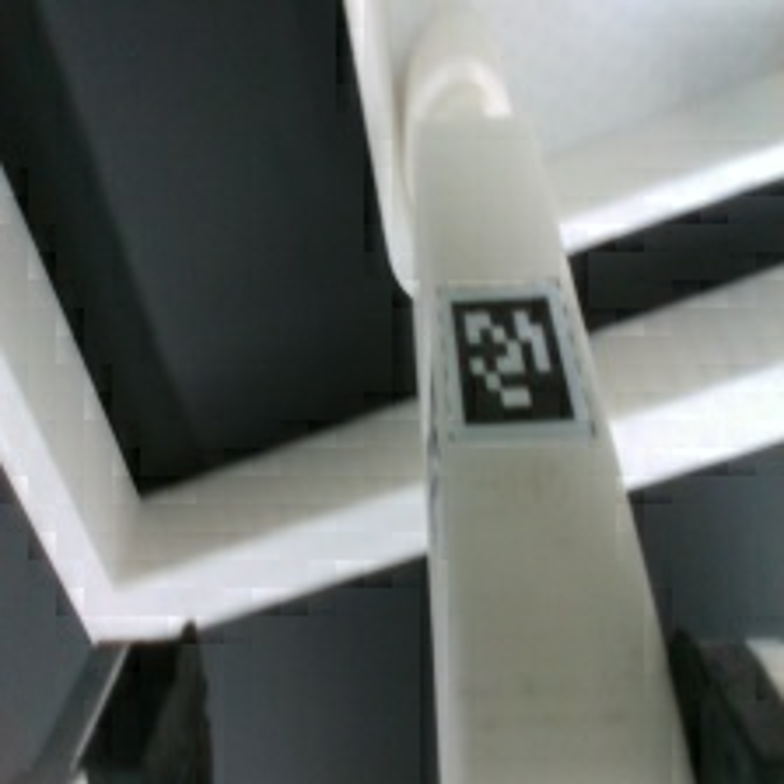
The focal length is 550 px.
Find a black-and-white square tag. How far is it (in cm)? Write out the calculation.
Location: (512, 362)
Endpoints: (454, 367), (572, 355)
Apparent size = sqrt((572 - 454)**2 + (367 - 355)**2) = 119 px
Real size ~ 2.4 cm
Distance = focal length * real size / apparent size = 550 * 2.4 / 119 = 11.1 cm
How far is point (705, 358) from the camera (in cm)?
19.9
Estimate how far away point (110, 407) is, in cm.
24.1
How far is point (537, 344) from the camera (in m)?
0.111
